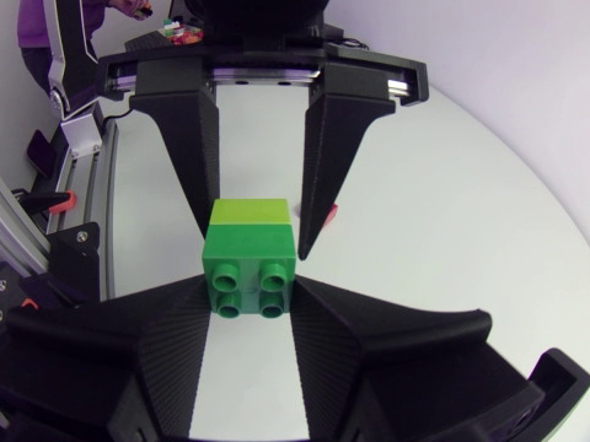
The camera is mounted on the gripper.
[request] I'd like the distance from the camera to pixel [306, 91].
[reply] Roughly 58.1 centimetres.
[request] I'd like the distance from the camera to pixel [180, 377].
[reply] Roughly 6.0 centimetres.
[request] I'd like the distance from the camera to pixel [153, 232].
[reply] Roughly 30.6 centimetres.
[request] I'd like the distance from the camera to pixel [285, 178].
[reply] Roughly 38.5 centimetres.
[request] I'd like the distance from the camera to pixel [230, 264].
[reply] Roughly 9.9 centimetres.
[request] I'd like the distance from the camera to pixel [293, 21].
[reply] Roughly 8.4 centimetres.
